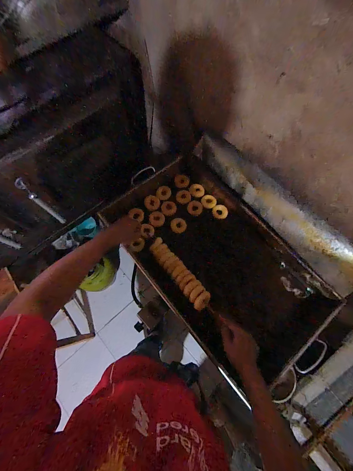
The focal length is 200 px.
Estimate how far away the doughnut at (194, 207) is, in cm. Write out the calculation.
Edges: (187, 208), (203, 208)
True size ≈ 7.8 cm
Apparent size = 203 - 187 = 16 px
Depth = focal length × true size / apparent size = 200 × 7.8 / 16 = 97.5 cm
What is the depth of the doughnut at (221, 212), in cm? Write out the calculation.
Edges: (211, 212), (228, 212)
True size ≈ 7.8 cm
Apparent size = 228 - 211 = 17 px
Depth = focal length × true size / apparent size = 200 × 7.8 / 17 = 91.8 cm
